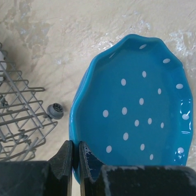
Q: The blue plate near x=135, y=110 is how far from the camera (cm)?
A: 19.0 centimetres
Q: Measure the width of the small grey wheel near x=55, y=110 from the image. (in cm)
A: 3.4 centimetres
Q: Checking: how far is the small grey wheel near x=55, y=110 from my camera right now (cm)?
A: 34.9 centimetres
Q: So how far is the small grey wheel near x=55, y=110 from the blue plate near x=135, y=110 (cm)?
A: 19.2 centimetres
